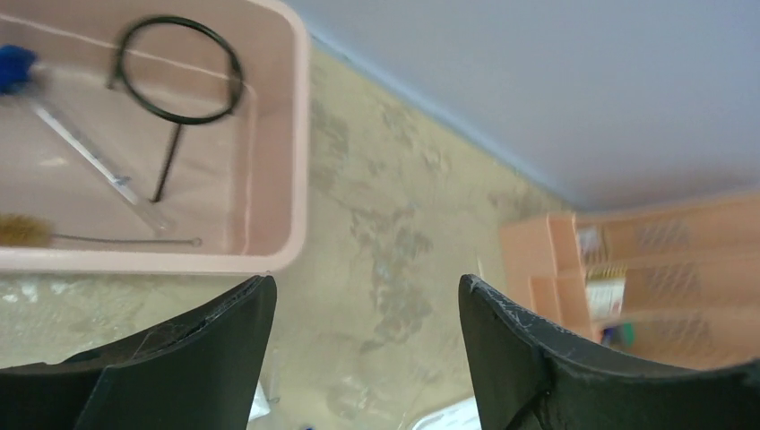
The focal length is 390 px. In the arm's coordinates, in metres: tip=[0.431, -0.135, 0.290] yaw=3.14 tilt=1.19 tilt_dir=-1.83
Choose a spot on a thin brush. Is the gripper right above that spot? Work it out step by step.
Thin brush: at (27, 232)
Going straight down, the gripper lands at: (222, 312)
Gap right in the image ≈ -0.154 m
Gap up in the image ≈ 0.056 m
Image right, in the arm's axes = (cos(yaw), sin(yaw)) = (cos(3.14), sin(3.14)) = (-1.000, 0.002)
Image up, in the arm's axes = (-sin(yaw), cos(yaw)) = (-0.002, -1.000)
Move = gap right × image right + gap up × image up = -0.154 × (-1.000, 0.002) + 0.056 × (-0.002, -1.000) = (0.154, -0.056) m
New position = tip + move = (0.431, -0.135) + (0.154, -0.056) = (0.585, -0.191) m
Length of the move = √(0.154² + (-0.056)²) = 0.164 m
Lined up (within 0.02 m)? 0.164 ≥ 0.02, so no
